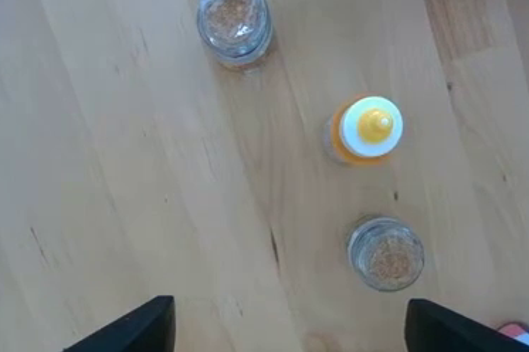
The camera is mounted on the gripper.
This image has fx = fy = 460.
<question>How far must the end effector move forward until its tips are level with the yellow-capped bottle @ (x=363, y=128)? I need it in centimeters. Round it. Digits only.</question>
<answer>11</answer>
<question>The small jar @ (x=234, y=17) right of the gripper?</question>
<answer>no</answer>
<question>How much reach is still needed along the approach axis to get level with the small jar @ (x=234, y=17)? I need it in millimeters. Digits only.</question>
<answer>173</answer>
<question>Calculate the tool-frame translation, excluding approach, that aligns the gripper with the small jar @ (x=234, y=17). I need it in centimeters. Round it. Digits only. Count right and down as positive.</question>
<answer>[-2, -8]</answer>
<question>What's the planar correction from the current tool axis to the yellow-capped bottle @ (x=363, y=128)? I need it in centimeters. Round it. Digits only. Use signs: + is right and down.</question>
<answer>[4, -3]</answer>
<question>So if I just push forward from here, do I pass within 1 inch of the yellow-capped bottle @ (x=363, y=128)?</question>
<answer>no</answer>
